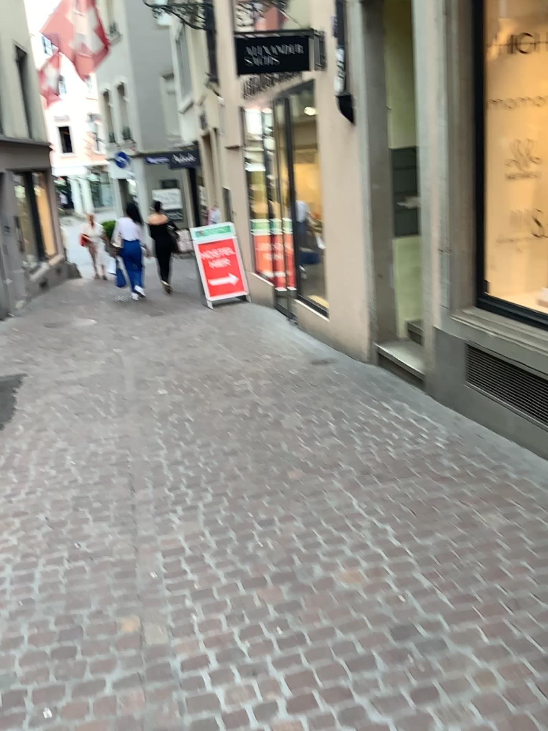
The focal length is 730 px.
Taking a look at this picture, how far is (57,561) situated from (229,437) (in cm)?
152

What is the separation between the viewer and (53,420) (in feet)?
16.1

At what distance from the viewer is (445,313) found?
4620 mm

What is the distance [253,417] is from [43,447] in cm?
133

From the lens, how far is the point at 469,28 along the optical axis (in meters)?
4.25

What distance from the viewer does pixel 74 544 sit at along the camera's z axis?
133 inches

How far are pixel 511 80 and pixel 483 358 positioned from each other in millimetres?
1642

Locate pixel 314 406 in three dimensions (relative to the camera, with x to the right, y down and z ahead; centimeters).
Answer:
(27, 27, 485)

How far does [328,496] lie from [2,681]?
1.77m

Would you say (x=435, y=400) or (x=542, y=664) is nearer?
(x=542, y=664)

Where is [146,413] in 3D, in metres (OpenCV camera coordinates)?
(-0.87, 0.33, 4.96)

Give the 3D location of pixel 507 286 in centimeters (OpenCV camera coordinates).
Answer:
(148, -50, 469)

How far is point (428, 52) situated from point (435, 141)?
19.4 inches

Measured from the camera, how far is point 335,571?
2918 millimetres

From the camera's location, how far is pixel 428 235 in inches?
182

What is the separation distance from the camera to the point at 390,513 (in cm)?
340

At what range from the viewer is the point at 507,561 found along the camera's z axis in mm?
2834

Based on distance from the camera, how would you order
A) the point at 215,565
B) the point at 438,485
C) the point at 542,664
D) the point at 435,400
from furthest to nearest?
the point at 435,400
the point at 438,485
the point at 215,565
the point at 542,664

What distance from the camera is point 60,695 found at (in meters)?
2.30

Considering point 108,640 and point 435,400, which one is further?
point 435,400

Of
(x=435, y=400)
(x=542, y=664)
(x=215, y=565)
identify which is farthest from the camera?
(x=435, y=400)

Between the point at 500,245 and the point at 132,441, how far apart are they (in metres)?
2.62

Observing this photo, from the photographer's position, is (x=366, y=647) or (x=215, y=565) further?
(x=215, y=565)
